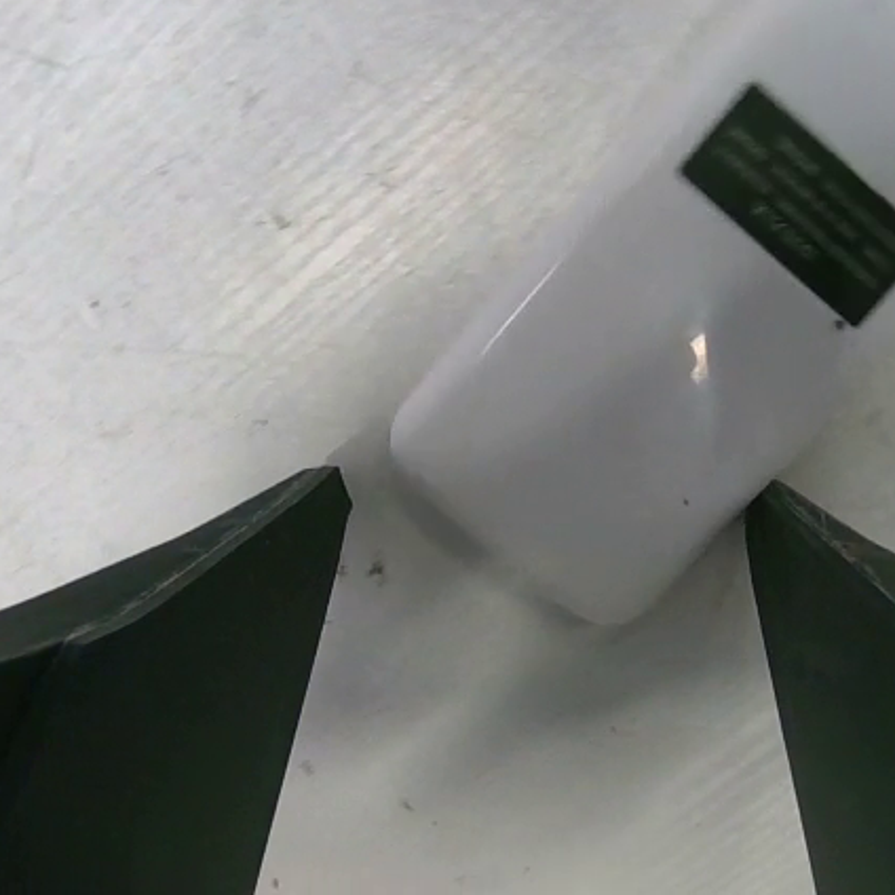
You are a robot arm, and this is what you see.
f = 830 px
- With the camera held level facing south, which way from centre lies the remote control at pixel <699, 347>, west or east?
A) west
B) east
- A)
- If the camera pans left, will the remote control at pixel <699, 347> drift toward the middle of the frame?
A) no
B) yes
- A)
